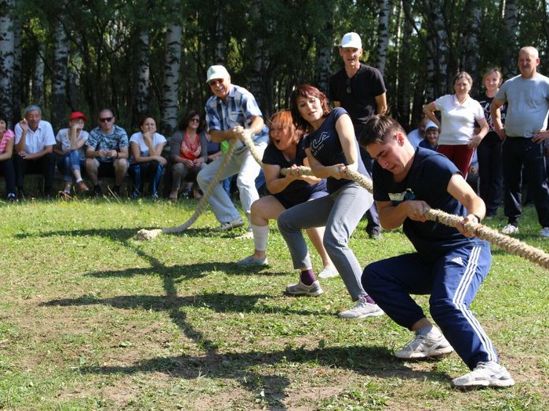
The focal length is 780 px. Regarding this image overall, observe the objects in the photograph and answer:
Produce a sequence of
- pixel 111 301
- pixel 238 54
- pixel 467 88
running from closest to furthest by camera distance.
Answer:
1. pixel 111 301
2. pixel 467 88
3. pixel 238 54

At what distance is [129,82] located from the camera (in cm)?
2284

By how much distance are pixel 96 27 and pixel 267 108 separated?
540 cm

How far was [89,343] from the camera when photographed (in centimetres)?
495

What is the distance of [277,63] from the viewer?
20.9 m

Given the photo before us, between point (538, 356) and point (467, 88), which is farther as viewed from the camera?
point (467, 88)

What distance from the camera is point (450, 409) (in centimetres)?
381

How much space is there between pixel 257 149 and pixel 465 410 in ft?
16.8

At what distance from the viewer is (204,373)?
4.40 m

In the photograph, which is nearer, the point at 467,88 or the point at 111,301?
the point at 111,301

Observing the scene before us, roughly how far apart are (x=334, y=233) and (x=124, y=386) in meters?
2.00

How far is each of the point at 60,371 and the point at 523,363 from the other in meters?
2.65

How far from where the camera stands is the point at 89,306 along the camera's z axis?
587 centimetres

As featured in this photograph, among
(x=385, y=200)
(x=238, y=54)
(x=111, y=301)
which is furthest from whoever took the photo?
(x=238, y=54)

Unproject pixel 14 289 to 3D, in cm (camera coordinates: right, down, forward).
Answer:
(-212, 68, 640)

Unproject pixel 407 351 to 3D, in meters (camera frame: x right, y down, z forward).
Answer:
(0.78, 0.86, 4.57)

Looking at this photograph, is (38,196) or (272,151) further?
(38,196)

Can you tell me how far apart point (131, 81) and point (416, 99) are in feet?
31.5

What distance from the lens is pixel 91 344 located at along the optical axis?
4.92m

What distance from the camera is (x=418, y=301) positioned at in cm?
607

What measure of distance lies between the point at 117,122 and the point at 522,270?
50.1 feet

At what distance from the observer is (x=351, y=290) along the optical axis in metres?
5.52

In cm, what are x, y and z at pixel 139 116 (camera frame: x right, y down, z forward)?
(-297, -196, 1718)
